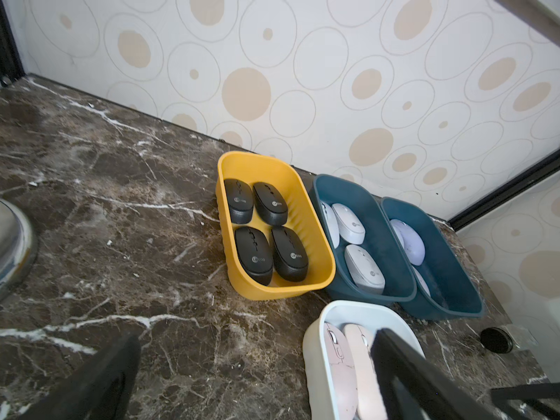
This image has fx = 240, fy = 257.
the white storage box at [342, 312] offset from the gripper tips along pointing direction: 17.7 cm
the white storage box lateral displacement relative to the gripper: 12.7 cm to the right
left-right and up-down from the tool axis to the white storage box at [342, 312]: 12.7 cm to the right; 18.9 cm down
